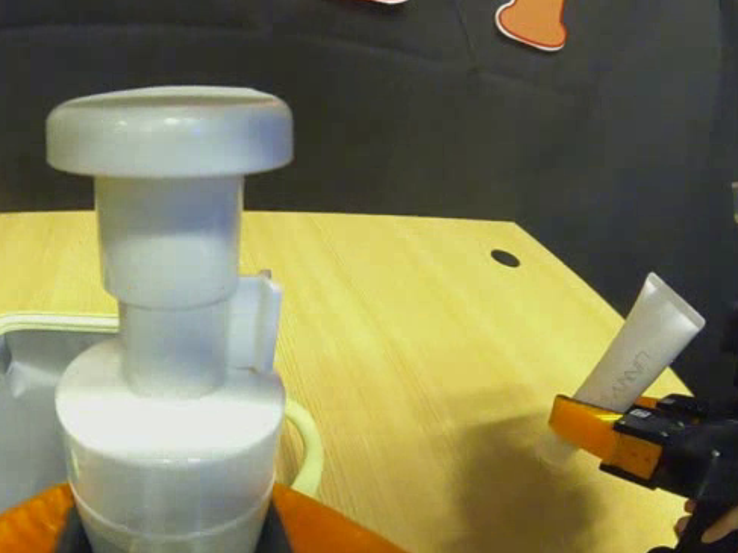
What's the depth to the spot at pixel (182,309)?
7.7 centimetres
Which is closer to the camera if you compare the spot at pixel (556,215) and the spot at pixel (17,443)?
the spot at pixel (17,443)
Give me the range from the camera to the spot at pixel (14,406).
31.6 centimetres
